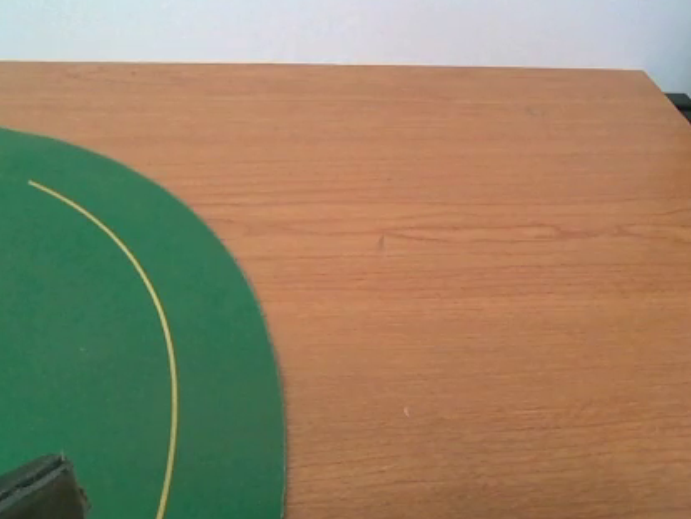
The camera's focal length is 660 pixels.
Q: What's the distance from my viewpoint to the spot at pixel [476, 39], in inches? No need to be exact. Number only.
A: 18
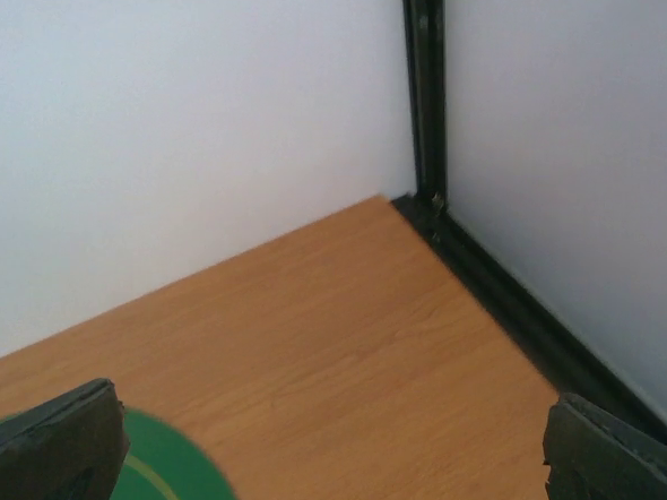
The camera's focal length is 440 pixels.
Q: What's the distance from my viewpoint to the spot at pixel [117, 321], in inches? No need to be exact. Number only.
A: 19
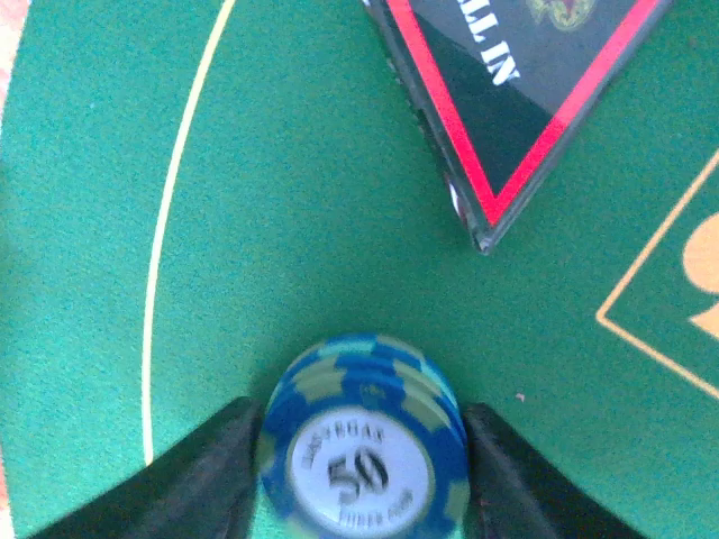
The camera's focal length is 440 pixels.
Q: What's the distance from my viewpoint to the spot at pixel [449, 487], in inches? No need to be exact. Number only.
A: 3
